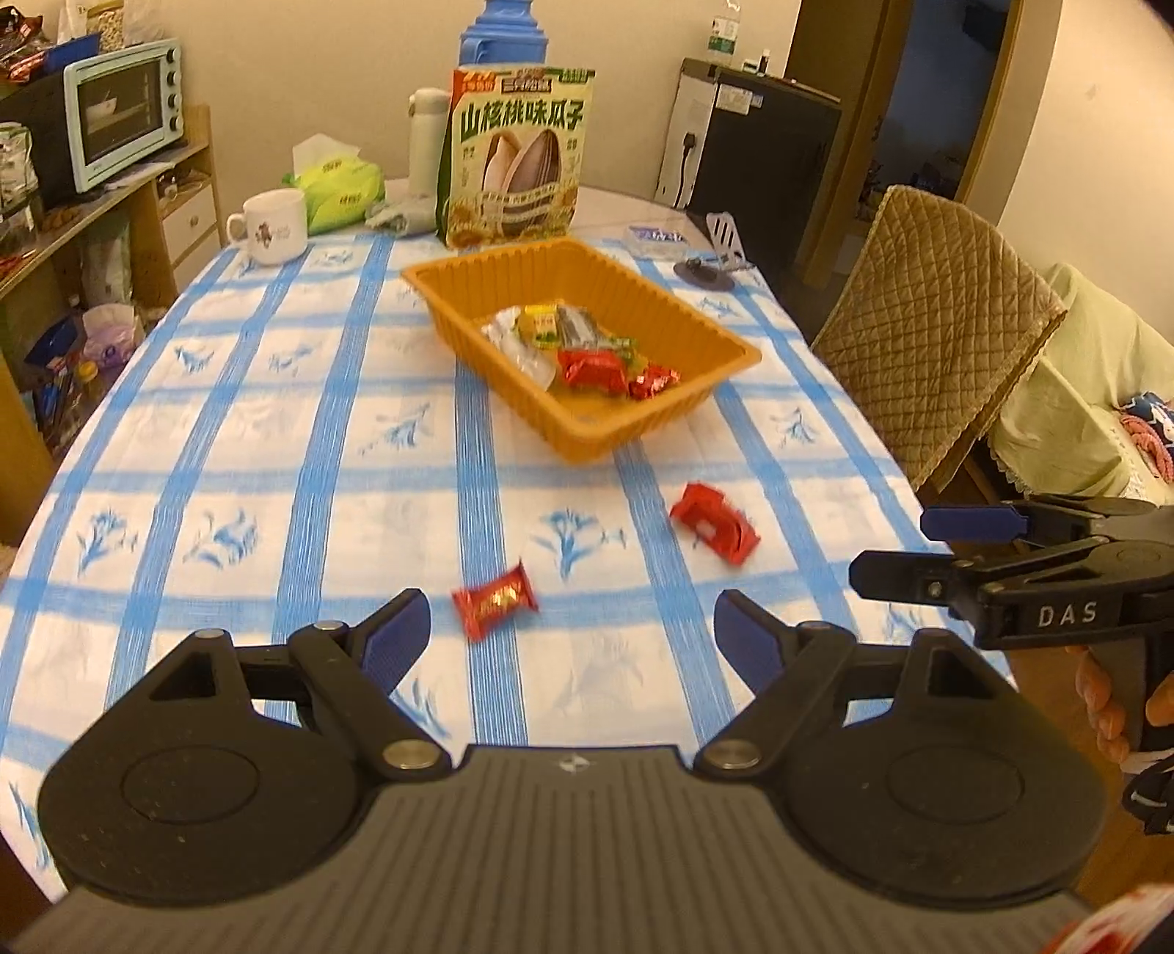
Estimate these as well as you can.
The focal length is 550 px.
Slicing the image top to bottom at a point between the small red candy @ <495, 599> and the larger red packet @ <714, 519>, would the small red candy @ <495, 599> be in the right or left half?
Left

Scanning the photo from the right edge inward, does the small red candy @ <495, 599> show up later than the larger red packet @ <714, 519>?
Yes

